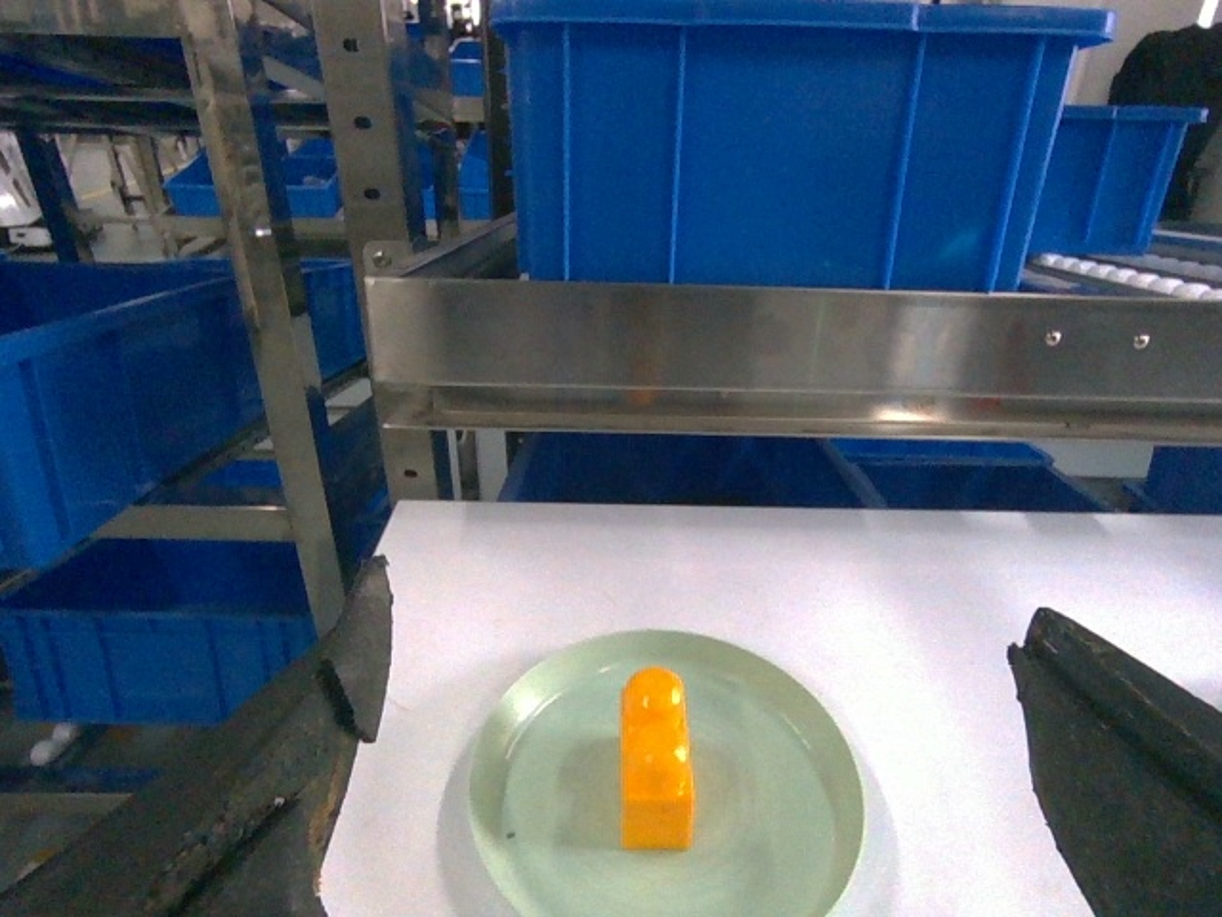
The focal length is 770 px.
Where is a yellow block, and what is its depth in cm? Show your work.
Pixel: (655, 746)
Endpoints: (657, 667), (657, 849)
Size in pixels = 849 - 667 = 182 px
Physical size ~ 7.8 cm
Depth = focal length * physical size / size in pixels = 770 * 7.8 / 182 = 33.0 cm
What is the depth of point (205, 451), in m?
0.793
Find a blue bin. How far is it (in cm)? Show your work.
Pixel: (749, 142)
Endpoints: (515, 135), (1049, 149)
Size in pixels = sqrt((1049 - 515)**2 + (149 - 135)**2) = 534 px
Physical size ~ 31.9 cm
Depth = focal length * physical size / size in pixels = 770 * 31.9 / 534 = 46.0 cm
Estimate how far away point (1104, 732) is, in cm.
8.8
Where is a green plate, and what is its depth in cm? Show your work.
Pixel: (774, 851)
Endpoints: (472, 773), (858, 773)
Size in pixels = 858 - 472 = 386 px
Physical size ~ 18.0 cm
Depth = focal length * physical size / size in pixels = 770 * 18.0 / 386 = 35.9 cm
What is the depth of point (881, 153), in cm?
45.1
